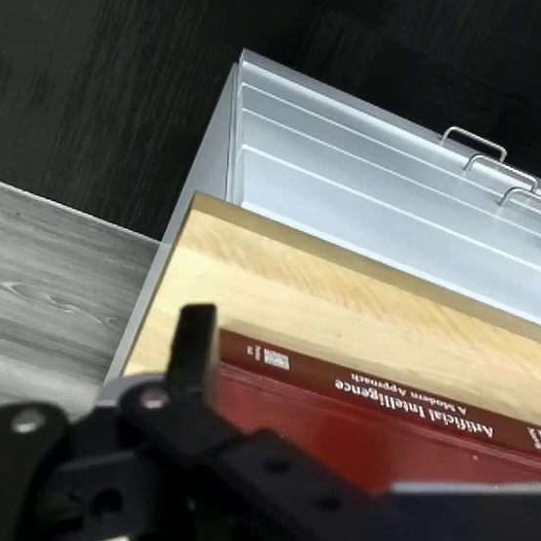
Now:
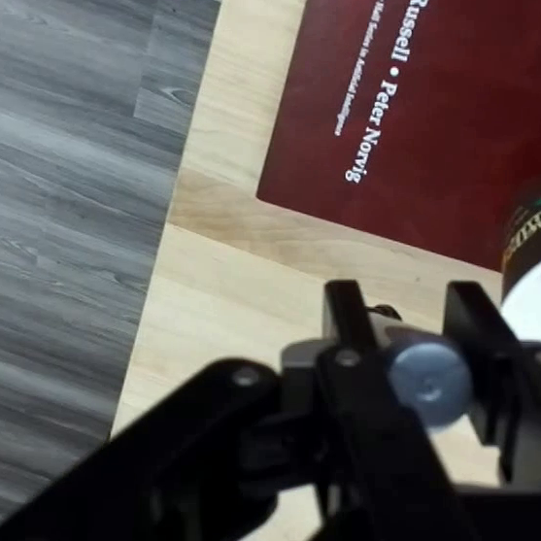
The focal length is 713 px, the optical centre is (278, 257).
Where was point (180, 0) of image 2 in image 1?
[23, 205]
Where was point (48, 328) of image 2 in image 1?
out of view
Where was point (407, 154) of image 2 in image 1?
out of view
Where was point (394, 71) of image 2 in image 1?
hidden
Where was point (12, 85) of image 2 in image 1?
out of view
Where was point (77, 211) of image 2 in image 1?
out of view
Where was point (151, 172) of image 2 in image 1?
out of view
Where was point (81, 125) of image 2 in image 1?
out of view
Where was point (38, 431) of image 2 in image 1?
out of view
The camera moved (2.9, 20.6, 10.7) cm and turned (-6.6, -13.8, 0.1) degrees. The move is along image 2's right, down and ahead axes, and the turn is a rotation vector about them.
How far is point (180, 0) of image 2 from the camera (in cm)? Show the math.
Match in image 1: (23, 205)
Lens distortion: small
Without the rotation = (23, 205) rotated by (6.6, 13.8, -0.1) degrees = (202, 126)
Disparity in y = 126 - 0 = 126 px
Pixels from centre = 126 - 257 = -131 px
Depth = (focal length × move down - pixels from centre × move ahead) / disparity = (713 × 20.6 - (-131) × 10.7) / 126 = (14687.8 - (-1401.7)) / 126 = 16089.5 / 126 = 127.7 cm
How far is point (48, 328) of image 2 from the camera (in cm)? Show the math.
Match in image 1: out of view, so can't triangulate
Estimated depth ≈ 171.6 cm
